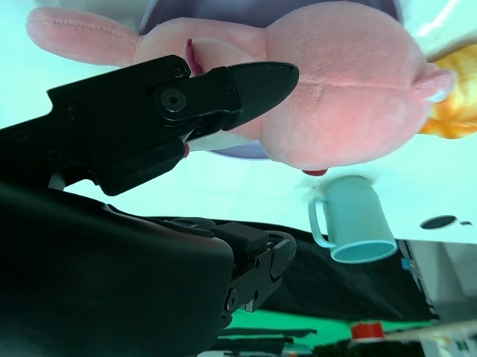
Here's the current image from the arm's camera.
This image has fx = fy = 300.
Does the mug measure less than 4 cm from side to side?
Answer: No.
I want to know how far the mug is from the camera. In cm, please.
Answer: 33.7
